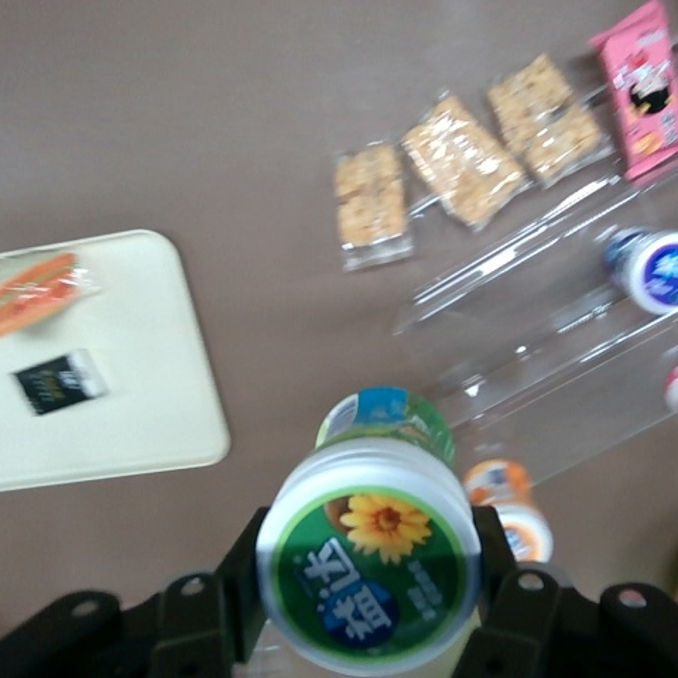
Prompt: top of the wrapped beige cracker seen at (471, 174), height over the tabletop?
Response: It reaches 5.6 cm.

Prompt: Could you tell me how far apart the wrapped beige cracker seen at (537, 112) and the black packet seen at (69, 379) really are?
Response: I get 53.9 cm.

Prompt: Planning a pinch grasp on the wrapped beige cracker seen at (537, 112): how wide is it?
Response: Around 6.8 cm across.

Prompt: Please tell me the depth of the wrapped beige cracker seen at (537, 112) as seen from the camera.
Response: The depth is 46.5 cm.

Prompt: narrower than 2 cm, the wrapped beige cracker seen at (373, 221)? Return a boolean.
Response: false

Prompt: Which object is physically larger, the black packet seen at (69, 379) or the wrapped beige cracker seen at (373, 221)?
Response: That's the wrapped beige cracker.

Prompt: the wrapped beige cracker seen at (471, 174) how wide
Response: About 6.8 cm across.

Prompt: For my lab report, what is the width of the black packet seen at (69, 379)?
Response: Approximately 4.9 cm.

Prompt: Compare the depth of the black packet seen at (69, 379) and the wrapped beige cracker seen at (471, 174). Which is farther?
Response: It would be the black packet.

